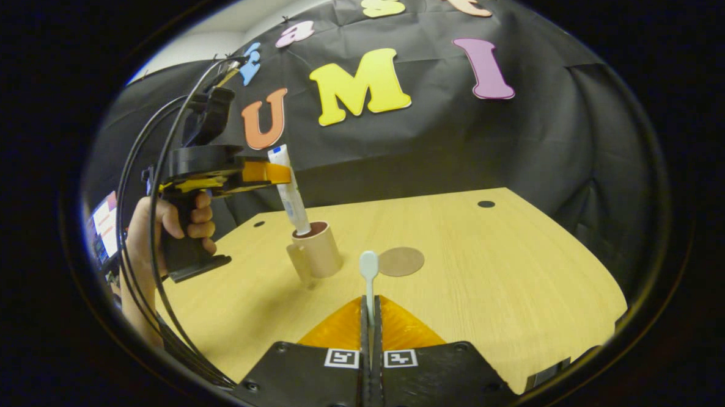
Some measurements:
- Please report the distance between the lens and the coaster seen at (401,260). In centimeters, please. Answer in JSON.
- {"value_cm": 33.6}
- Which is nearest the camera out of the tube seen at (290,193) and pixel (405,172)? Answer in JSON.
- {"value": "tube seen at (290,193)"}
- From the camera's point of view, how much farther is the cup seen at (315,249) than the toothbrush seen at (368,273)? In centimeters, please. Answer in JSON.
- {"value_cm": 16.9}
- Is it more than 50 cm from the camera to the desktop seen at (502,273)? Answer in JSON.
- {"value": false}
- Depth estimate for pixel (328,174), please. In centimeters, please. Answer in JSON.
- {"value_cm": 71.1}
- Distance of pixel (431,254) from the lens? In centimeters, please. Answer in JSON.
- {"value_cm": 33.4}
